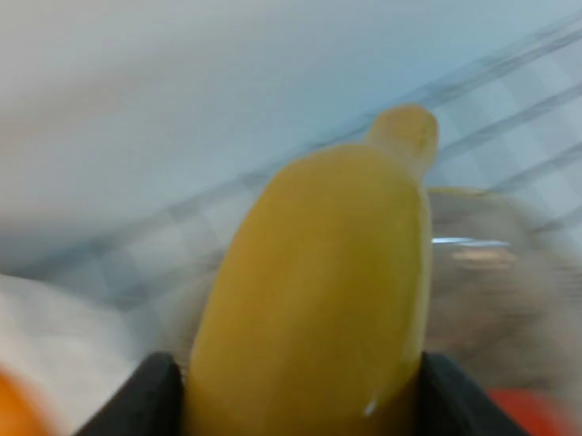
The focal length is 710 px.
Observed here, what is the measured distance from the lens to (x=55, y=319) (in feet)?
1.021

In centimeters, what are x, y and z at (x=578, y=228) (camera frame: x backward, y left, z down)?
(-46.8, -18.6, 0.7)

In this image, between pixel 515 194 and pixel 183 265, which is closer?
pixel 183 265

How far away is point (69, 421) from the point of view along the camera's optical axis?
0.282 m

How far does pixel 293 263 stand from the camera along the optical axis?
98 mm

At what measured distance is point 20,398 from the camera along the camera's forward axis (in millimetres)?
292

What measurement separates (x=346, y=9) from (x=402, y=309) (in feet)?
0.920

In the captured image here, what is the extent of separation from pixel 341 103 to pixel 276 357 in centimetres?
35.8

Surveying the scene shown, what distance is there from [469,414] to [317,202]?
3.6cm

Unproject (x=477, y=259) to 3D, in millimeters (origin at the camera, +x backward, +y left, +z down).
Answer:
(-441, -115, 26)

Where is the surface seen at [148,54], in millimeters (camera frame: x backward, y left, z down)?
(-311, 62, -71)

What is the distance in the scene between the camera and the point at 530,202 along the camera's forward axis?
0.471 m

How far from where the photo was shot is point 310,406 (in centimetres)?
8.8

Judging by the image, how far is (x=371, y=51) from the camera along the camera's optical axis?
401 mm

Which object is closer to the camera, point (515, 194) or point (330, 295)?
point (330, 295)

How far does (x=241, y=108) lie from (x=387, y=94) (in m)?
0.118

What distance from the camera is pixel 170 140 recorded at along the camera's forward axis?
0.379m

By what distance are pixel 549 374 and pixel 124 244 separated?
25.5cm

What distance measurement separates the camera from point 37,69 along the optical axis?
11.21 inches

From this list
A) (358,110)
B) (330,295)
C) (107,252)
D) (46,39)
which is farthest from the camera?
(358,110)

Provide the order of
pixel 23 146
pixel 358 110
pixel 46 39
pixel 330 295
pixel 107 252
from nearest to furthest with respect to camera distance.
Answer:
pixel 330 295, pixel 46 39, pixel 23 146, pixel 107 252, pixel 358 110

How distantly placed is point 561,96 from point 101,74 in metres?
0.348

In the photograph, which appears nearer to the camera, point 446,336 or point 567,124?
point 446,336
